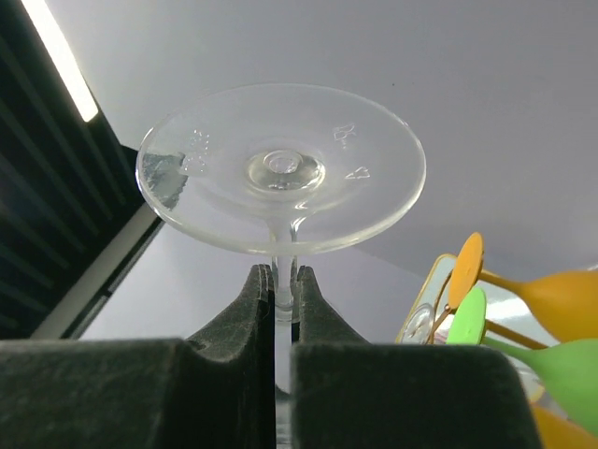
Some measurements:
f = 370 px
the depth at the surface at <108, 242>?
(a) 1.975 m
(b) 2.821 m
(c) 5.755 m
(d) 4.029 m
b
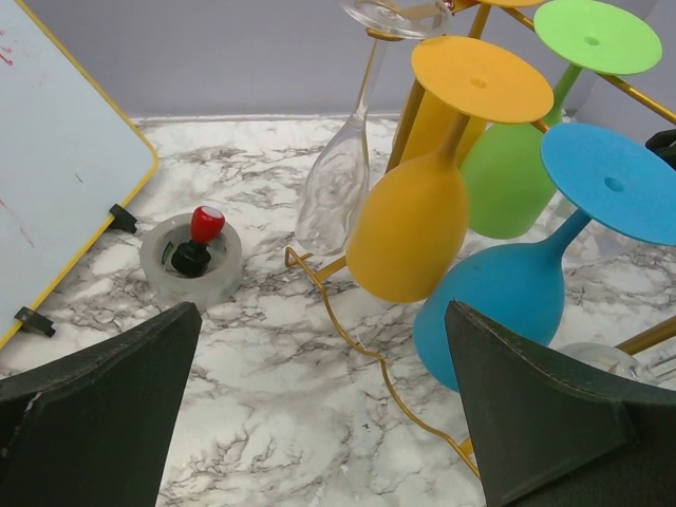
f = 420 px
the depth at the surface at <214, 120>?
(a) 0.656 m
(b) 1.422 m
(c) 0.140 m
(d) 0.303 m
a
